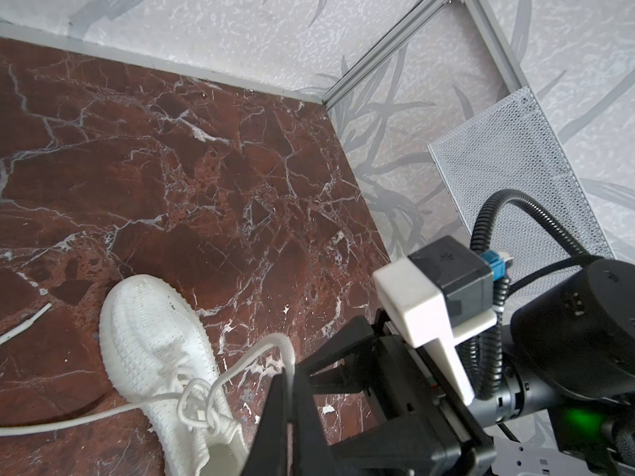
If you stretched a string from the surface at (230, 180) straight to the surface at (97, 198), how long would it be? Roughly 7.3 in.
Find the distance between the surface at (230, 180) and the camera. Close to 16.6 in.
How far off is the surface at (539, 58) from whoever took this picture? That's 22.1 in.
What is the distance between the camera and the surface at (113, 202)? 11.2 in from the camera.
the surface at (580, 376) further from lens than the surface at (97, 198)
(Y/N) N
